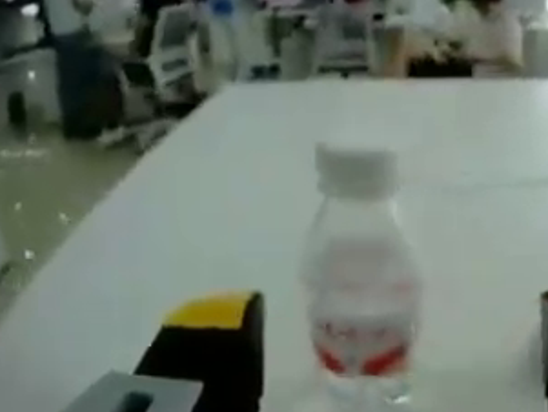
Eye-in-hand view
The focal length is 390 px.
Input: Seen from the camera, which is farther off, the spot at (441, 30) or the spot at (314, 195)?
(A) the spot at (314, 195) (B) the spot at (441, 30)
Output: (B) the spot at (441, 30)
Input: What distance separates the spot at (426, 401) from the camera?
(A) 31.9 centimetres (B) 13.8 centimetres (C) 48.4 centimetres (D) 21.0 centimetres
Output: (D) 21.0 centimetres
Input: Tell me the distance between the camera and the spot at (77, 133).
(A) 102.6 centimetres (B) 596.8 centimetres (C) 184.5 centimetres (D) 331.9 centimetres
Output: (D) 331.9 centimetres
